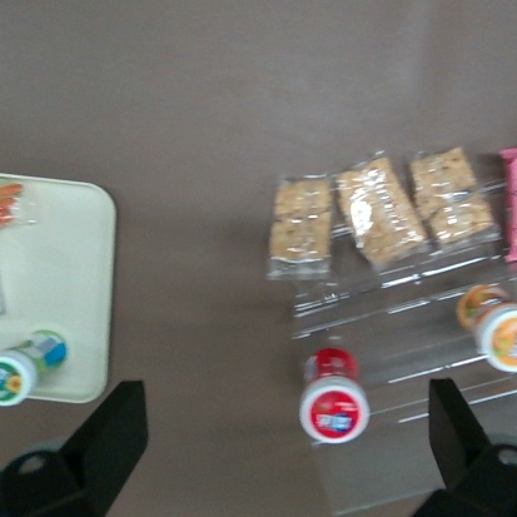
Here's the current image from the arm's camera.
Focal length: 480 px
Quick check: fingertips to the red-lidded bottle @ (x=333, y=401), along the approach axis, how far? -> approximately 23.4 cm
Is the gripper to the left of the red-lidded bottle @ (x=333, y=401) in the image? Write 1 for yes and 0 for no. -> 1
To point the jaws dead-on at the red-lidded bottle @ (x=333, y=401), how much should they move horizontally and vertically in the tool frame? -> 1.8 cm right and 13.1 cm down
